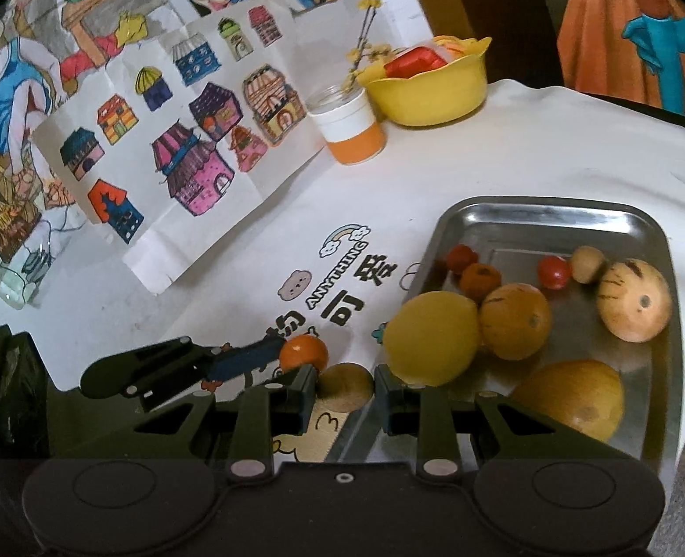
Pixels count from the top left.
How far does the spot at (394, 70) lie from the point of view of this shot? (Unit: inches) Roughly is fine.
16 in
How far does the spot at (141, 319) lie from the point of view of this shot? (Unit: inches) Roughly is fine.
14 in
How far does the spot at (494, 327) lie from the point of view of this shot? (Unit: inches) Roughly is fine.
7 in
